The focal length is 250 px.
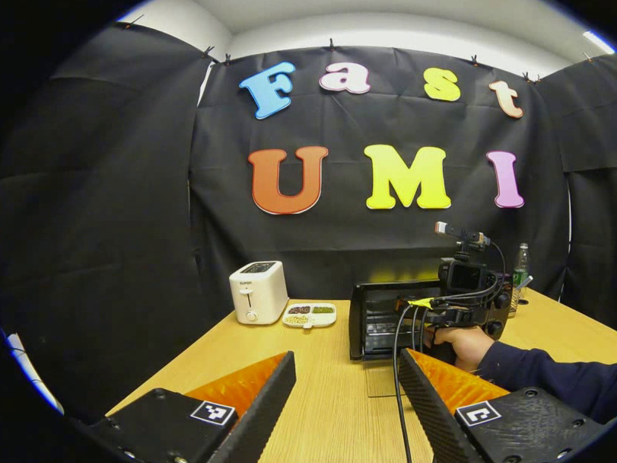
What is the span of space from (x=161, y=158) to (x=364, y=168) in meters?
0.759

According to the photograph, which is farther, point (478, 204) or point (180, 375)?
point (478, 204)

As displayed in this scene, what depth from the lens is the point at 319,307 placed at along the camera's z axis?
0.695 m

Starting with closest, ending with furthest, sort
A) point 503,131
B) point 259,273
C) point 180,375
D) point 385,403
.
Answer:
point 385,403, point 180,375, point 259,273, point 503,131

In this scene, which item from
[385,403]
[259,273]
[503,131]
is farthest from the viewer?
[503,131]

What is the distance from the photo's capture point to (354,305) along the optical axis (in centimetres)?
39.0

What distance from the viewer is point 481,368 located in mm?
209

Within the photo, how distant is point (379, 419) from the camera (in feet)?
0.772

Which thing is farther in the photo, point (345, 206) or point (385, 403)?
point (345, 206)

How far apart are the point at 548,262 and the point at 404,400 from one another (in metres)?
0.999

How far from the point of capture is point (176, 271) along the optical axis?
806 millimetres

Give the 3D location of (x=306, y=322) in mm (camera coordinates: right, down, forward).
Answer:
(-11, 263, 586)

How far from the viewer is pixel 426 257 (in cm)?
81.4

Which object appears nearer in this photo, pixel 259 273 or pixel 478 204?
pixel 259 273

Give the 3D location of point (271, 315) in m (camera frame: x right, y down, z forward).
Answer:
(-0.105, 0.246, 0.599)

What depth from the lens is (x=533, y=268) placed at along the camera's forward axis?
27.33 inches

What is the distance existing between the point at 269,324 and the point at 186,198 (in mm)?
621

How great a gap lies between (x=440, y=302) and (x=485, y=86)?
1.289 meters

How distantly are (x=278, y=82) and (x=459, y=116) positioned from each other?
81.2 centimetres

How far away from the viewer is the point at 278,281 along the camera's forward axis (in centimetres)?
66.3

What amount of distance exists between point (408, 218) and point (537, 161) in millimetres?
798

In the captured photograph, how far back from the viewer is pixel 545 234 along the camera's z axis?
0.678 meters

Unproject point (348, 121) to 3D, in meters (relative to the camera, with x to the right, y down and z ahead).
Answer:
(0.135, -0.495, 0.862)
